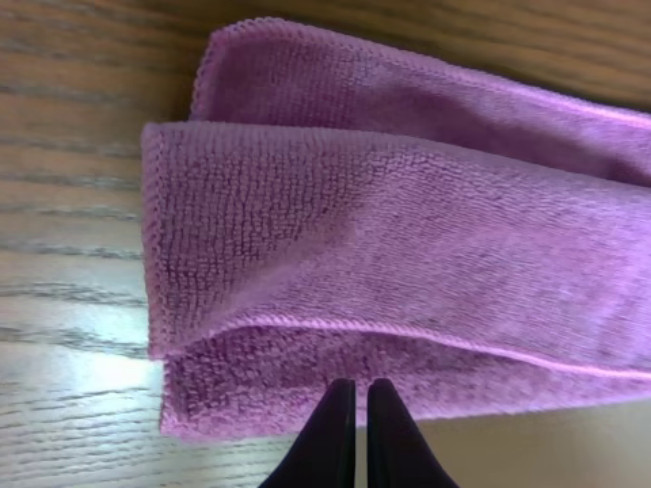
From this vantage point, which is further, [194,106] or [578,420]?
[578,420]

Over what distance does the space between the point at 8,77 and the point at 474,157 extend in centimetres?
12.8

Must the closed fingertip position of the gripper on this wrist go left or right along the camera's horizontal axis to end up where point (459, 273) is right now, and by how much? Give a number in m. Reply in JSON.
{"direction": "right", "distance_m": 0.039}

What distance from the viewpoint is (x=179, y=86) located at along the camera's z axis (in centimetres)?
12.4

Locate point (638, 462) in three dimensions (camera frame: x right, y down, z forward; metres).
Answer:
(0.166, 0.117, 0.220)

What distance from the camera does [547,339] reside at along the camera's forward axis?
0.167 meters

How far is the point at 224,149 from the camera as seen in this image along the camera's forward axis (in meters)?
0.114

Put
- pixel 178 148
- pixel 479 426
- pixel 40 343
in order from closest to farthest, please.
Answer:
pixel 178 148 < pixel 40 343 < pixel 479 426

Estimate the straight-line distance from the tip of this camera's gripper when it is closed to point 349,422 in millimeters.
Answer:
21

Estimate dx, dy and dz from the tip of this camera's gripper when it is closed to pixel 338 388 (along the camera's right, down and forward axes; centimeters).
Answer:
(-0.4, -0.6, -0.9)

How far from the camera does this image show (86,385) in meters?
0.140

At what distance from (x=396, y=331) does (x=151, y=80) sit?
0.340 feet

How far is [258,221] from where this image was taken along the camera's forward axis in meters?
0.119

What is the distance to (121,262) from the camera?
0.436 ft

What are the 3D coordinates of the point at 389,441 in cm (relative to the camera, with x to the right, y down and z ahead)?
(1.0, 2.9, 6.5)

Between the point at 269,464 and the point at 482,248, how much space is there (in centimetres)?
11.0

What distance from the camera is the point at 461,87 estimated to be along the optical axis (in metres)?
0.138

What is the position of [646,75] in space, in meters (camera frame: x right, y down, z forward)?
(0.124, -0.065, 0.159)

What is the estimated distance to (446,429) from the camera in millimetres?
180

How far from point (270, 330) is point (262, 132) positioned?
5.9cm

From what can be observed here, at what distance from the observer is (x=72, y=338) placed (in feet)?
0.444

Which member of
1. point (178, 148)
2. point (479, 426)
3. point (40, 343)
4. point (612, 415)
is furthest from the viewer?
point (612, 415)

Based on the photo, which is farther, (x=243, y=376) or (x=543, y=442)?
(x=543, y=442)

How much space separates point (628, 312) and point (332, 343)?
0.424ft

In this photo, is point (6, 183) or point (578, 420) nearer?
point (6, 183)

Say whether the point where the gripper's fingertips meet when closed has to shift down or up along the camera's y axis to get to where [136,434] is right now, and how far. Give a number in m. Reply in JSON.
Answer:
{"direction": "down", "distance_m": 0.029}

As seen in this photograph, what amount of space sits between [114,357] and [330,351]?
0.066 metres
